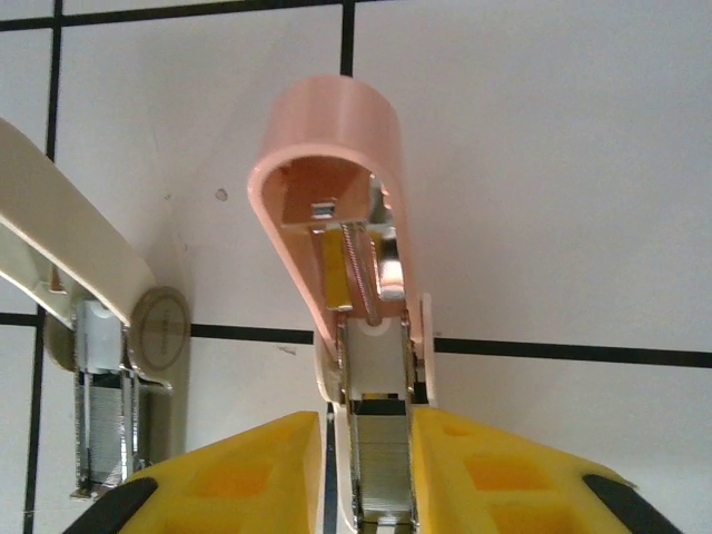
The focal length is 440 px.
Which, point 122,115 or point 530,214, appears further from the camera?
point 122,115

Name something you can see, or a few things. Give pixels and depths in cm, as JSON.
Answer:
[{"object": "open pink stapler", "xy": [334, 122], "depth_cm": 5.8}]

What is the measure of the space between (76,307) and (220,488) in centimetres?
7.2

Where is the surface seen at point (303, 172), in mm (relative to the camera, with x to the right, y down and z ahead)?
(-8, -15, 67)

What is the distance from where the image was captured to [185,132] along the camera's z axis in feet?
0.446

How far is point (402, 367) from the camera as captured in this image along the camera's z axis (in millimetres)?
100

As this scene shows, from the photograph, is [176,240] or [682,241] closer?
[682,241]

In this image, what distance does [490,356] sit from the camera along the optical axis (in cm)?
11.8

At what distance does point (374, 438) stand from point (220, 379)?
5.3 cm

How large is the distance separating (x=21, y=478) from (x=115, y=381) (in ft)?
0.211

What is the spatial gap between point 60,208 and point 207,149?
0.055 meters

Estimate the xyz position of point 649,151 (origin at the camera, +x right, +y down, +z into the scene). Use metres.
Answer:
(0.076, -0.031, 0.112)

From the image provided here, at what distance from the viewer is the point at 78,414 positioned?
118 millimetres

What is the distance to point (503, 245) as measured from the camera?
118 mm

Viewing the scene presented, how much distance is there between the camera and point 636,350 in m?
0.111

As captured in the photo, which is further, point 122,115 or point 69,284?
point 122,115

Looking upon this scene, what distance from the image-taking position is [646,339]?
111 millimetres

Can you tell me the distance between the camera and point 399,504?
0.104 meters
